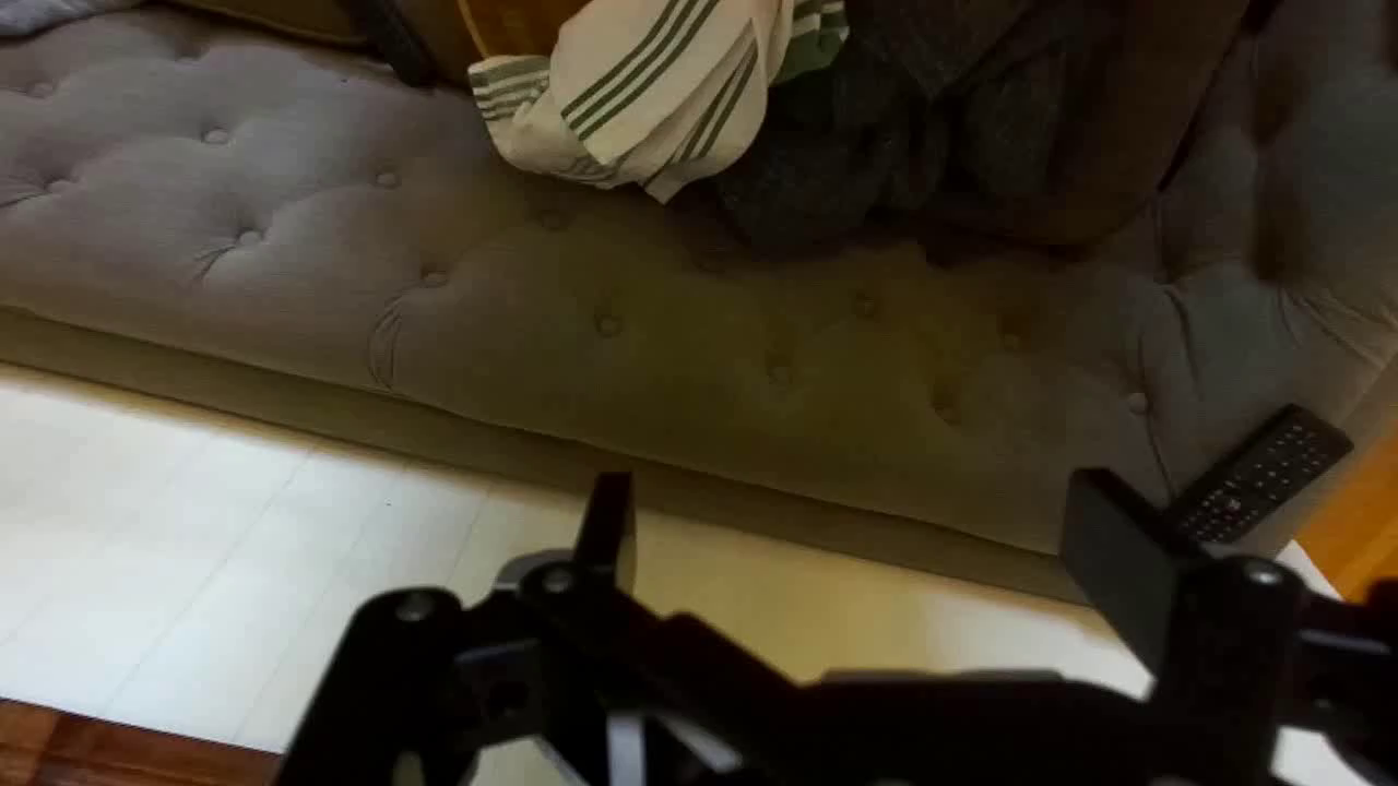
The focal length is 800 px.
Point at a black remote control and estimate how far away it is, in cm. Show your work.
Pixel: (1263, 476)
Edges: (1234, 447), (1281, 506)
Apparent span = √((1281 − 1234)² + (506 − 447)²) = 75 px
Physical span ≈ 6.0 cm
Depth = focal length × physical span ÷ apparent span = 800 × 6.0 ÷ 75 = 64.0 cm
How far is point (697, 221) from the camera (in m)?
0.800
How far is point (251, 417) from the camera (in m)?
0.708
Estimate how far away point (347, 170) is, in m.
0.753
